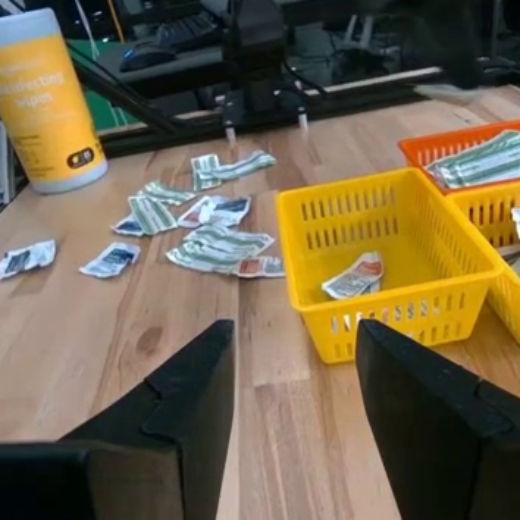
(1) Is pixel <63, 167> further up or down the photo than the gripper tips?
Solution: up
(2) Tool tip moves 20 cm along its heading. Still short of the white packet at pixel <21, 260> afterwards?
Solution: yes
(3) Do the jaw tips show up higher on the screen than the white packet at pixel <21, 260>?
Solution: no
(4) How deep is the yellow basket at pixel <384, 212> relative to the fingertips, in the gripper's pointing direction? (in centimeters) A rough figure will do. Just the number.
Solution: 28
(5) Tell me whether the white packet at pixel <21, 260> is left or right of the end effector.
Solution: left
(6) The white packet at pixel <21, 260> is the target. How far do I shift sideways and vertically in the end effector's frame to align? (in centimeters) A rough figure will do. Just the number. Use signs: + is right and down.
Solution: (-25, +11)
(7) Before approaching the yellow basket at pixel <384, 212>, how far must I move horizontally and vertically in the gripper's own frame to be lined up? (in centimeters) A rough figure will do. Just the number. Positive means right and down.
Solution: (+9, +4)
